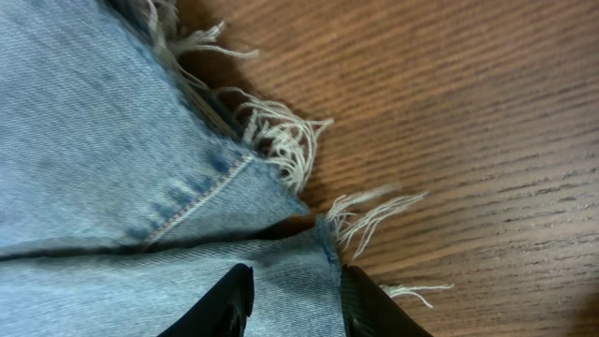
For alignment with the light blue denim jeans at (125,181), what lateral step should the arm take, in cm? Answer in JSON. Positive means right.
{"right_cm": -5.2}
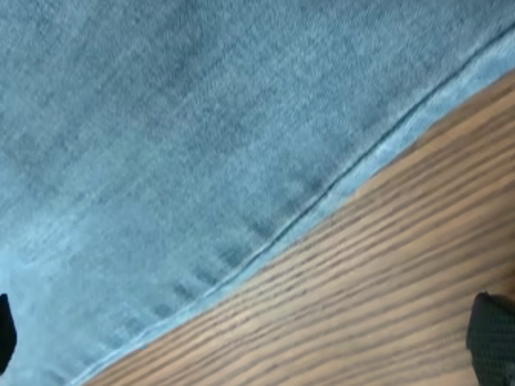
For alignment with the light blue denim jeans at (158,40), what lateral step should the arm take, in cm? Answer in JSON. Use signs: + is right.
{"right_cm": -2.5}
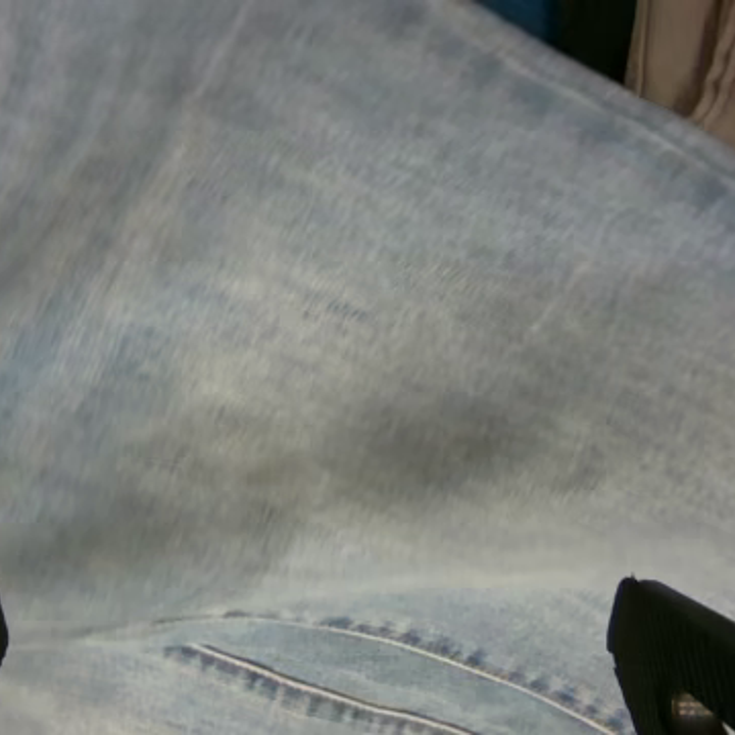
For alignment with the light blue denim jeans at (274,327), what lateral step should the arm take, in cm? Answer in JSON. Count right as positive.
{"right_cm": -1.0}
